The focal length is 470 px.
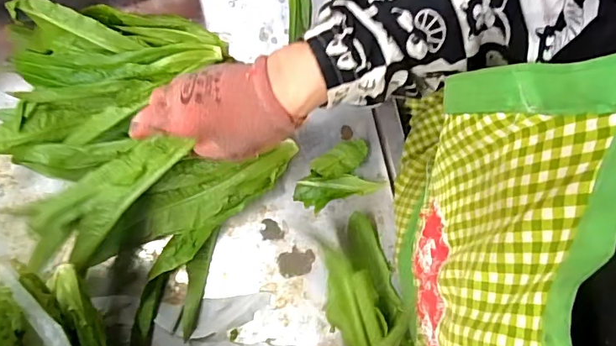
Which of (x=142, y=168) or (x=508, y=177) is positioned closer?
(x=508, y=177)

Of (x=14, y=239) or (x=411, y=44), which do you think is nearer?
(x=411, y=44)

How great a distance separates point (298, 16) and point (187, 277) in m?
0.299

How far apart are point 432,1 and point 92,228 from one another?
330 mm

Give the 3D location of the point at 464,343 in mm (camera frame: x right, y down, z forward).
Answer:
(76, 83, 229)

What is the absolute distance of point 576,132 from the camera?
0.654 ft

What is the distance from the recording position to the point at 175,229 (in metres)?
0.448

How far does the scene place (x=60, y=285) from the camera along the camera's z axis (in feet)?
1.212

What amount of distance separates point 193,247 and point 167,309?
0.075m

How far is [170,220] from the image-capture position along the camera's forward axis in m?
0.447

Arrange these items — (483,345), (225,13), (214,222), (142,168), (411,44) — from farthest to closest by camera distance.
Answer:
1. (225,13)
2. (214,222)
3. (142,168)
4. (411,44)
5. (483,345)

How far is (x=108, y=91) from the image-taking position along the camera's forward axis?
42.8cm

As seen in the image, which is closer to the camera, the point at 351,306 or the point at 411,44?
the point at 411,44

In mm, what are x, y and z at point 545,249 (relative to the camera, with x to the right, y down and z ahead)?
(101, 32, 200)

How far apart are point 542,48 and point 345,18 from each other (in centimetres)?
14.0

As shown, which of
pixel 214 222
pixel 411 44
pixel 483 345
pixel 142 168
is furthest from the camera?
pixel 214 222

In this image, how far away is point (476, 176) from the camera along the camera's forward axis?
26.9 cm

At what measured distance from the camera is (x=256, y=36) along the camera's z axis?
0.508 m

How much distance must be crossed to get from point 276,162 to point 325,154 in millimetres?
55

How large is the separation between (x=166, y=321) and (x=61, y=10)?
0.308m

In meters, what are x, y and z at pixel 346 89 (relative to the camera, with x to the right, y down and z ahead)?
(0.029, -0.063, 0.352)

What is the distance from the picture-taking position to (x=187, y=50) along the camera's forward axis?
17.32 inches

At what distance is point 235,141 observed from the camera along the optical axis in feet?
1.192
